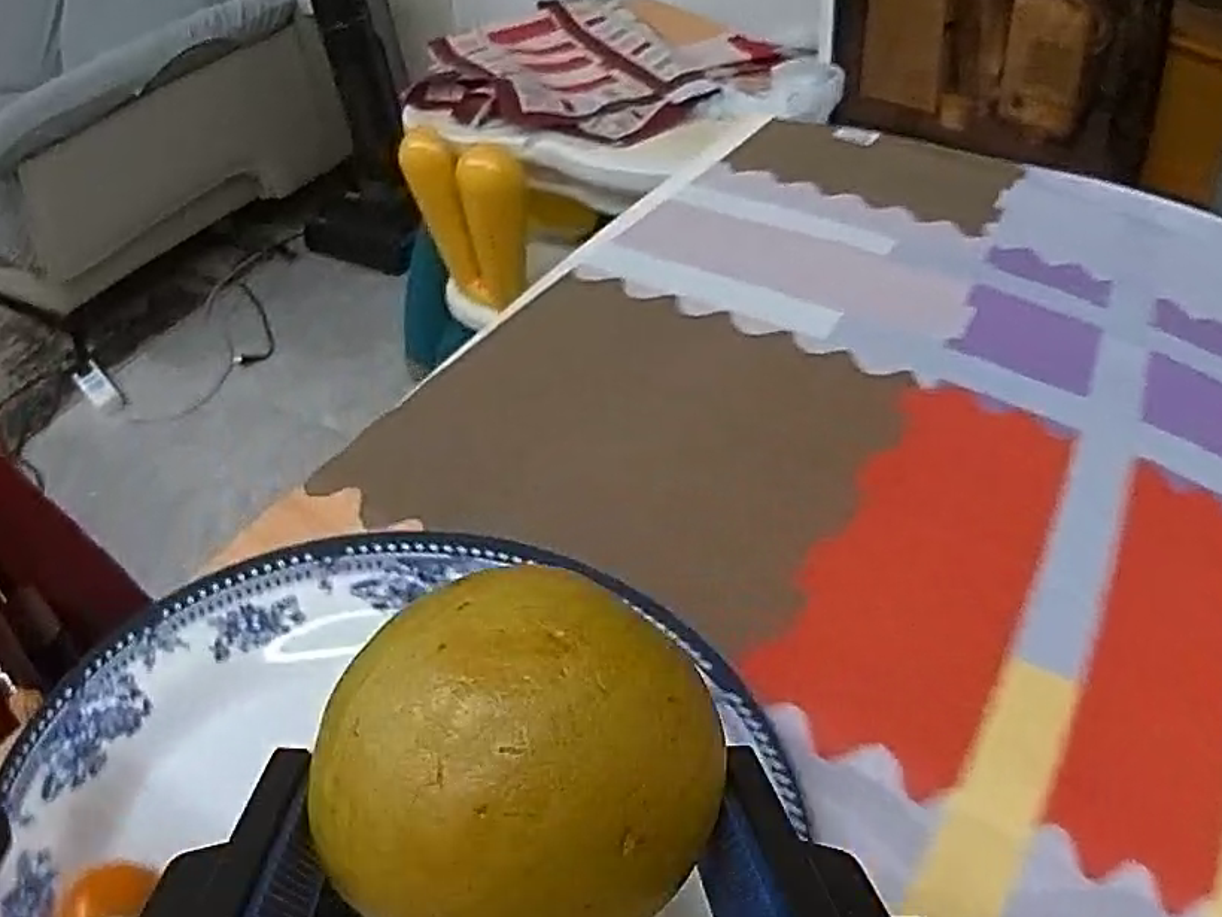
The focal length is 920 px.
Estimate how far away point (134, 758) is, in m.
0.239
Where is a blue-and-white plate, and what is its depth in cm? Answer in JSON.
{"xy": [137, 762], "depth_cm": 23.9}
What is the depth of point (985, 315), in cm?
37.3
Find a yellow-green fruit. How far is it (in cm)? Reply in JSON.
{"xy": [517, 749], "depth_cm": 9.8}
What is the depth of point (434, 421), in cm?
34.6
